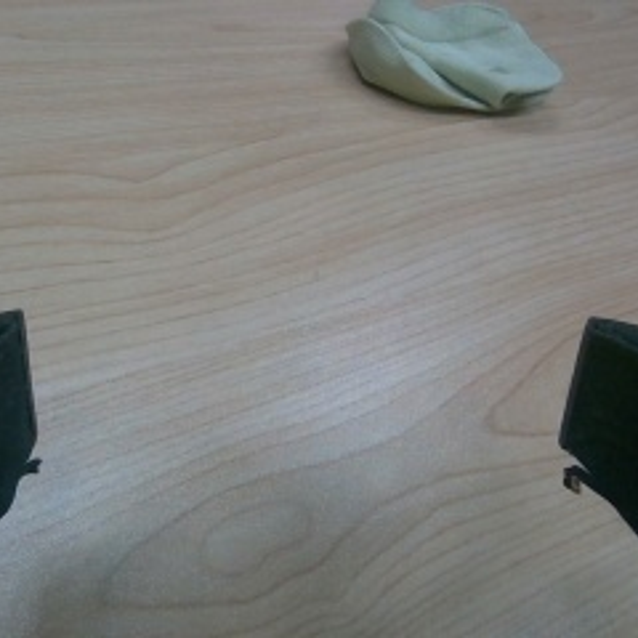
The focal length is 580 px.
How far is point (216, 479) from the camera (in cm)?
12.5
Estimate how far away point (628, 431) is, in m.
0.08
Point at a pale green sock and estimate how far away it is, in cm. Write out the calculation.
Position in the image: (450, 57)
Opposite edges: (351, 51), (547, 60)
Size in pixels = √((547 − 351)² + (60 − 51)²) = 196 px
True size ≈ 9.0 cm
Depth = focal length × true size ÷ size in pixels = 580 × 9.0 ÷ 196 = 26.6 cm
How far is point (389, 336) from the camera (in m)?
0.16
